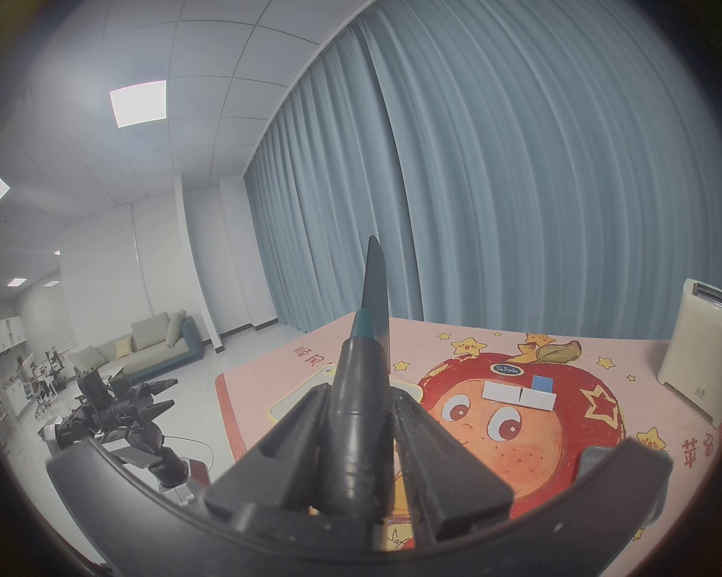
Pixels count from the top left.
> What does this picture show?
A black robot gripper holds a knife over a table with a pink cartoon-patterned cover, in a room with blue curtains and a sofa in the background.
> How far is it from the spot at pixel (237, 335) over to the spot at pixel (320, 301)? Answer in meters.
About 2.25 m.
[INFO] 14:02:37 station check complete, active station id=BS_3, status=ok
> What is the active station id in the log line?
The active station id is BS_3.
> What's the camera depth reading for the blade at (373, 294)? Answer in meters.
I'd say 0.12 m.
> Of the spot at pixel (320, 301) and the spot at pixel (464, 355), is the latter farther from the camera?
nope
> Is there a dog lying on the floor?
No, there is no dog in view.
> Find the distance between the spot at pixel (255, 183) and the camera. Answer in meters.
Estimated at 2.69 m.
